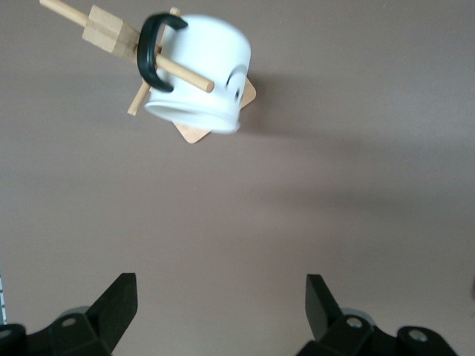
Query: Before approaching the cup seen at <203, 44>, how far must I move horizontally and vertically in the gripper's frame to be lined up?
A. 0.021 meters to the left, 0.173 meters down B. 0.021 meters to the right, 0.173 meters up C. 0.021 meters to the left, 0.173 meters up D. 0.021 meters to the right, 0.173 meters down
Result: C.
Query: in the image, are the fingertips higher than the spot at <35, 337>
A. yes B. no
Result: A.
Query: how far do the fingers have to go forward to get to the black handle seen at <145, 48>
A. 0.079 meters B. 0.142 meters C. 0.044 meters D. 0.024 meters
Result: A.
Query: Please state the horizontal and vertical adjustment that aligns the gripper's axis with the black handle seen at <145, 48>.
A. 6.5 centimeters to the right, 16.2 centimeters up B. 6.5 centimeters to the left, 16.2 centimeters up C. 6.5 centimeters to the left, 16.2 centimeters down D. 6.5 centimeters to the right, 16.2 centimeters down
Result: B.
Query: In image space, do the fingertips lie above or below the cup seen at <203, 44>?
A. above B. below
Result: B.
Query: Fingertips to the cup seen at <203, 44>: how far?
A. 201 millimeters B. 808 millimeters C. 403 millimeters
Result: A.
